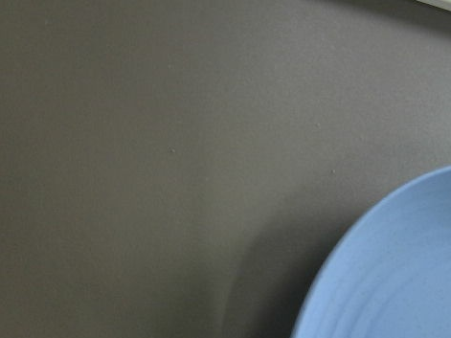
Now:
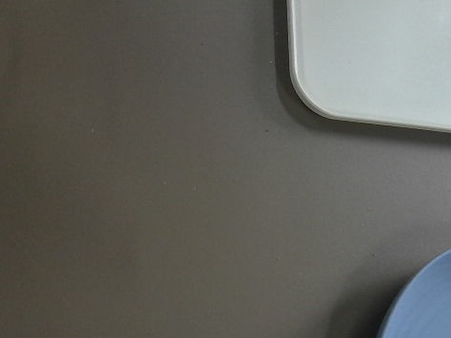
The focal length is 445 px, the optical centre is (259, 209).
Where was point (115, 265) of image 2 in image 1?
out of view
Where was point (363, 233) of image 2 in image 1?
[317, 137]
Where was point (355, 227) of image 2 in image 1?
[306, 127]
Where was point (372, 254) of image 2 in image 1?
[327, 169]
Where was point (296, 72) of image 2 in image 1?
out of view
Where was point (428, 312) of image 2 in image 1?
[404, 264]
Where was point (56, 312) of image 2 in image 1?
out of view
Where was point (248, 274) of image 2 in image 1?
[119, 167]
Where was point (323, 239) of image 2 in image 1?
[251, 136]
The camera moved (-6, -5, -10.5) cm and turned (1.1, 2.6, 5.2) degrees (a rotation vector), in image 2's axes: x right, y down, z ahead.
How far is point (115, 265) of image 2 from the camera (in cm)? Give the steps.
Match in image 1: out of view, so can't triangulate
Estimated depth ≈ 25.8 cm
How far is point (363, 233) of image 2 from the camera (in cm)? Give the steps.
Match in image 1: (317, 137)
Lens distortion: small
Corrected for the turn = (317, 137) rotated by (-1.1, -2.6, -5.2) degrees = (290, 142)
Disparity in y = 142 − 233 = -91 px
Pixels from centre = 142 − 209 = -67 px
Depth = (focal length × move down − pixels from centre × move ahead) / disparity = (445 × (-5) − (-67) × (-10.5)) / (-91) = (-2225 − 703.5) / (-91) = -2928.5 / (-91) = 32.2 cm
